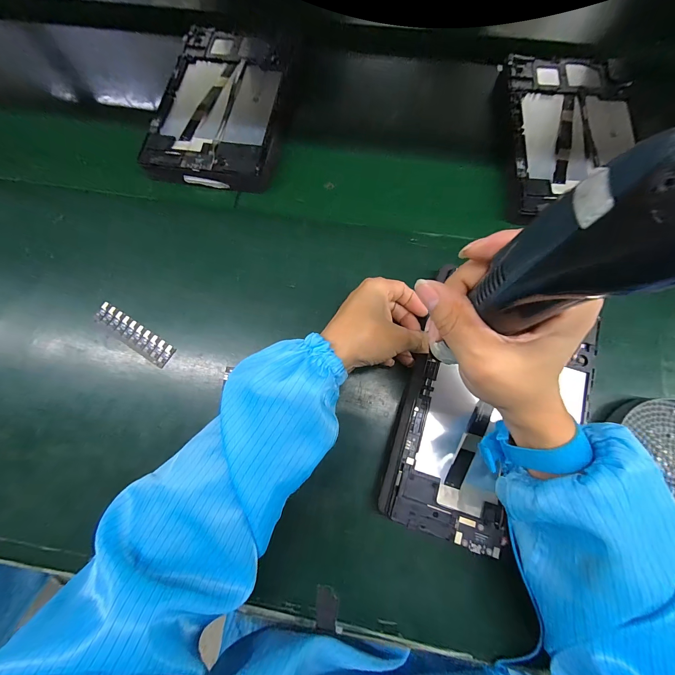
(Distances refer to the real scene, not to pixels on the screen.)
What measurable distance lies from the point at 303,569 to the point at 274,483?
4.55 inches

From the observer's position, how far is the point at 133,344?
0.307 metres

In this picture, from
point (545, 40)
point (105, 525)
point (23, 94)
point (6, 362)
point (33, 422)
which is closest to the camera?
point (105, 525)

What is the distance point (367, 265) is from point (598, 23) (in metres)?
0.911

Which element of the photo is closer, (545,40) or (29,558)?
(29,558)

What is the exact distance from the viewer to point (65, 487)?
0.261 metres

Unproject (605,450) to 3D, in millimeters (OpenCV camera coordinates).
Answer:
(161, 68, 179)

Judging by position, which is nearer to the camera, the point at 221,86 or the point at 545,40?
the point at 221,86

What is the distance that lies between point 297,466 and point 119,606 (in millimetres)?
133

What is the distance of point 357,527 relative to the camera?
0.269 m

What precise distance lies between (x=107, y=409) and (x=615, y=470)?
0.391 metres

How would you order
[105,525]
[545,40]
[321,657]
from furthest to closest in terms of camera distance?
[545,40] > [321,657] > [105,525]

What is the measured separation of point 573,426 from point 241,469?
0.706 feet

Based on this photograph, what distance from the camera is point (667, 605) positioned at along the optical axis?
0.571 ft

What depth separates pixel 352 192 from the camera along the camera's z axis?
0.356m

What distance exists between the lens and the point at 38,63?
58.4 centimetres

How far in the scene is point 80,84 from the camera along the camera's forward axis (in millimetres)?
663

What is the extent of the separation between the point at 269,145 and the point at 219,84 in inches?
4.53

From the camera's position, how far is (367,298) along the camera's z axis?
250 millimetres

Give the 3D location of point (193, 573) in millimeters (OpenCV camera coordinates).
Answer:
(-99, 162, 204)

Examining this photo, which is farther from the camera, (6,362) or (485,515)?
(6,362)

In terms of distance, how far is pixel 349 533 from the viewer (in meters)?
0.267

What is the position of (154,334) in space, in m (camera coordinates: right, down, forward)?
(-0.192, -0.003, 0.310)
